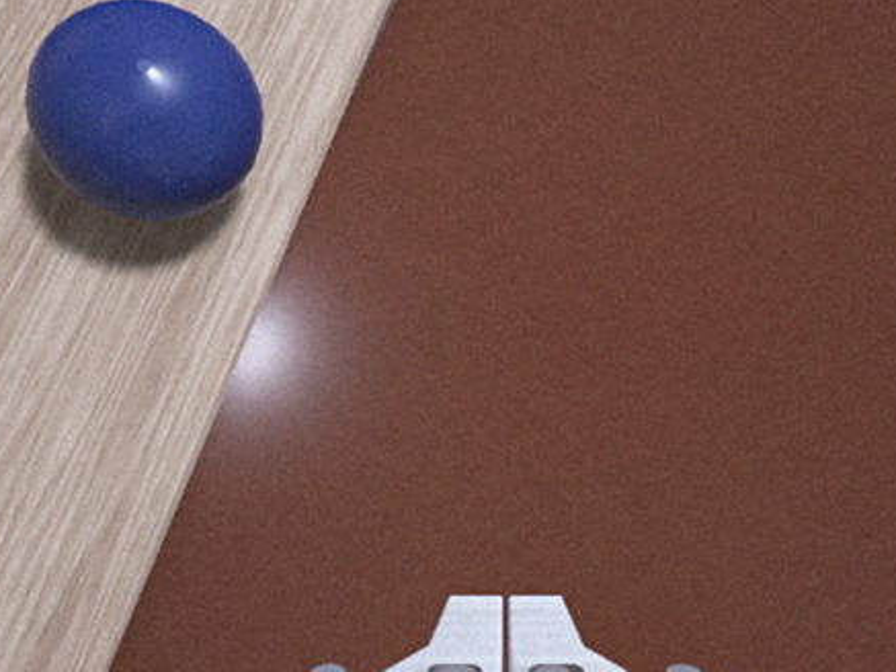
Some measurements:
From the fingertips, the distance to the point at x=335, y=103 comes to nineteen centimetres.
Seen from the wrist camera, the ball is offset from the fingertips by eight centimetres to the left.
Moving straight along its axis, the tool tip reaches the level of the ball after eight centimetres.
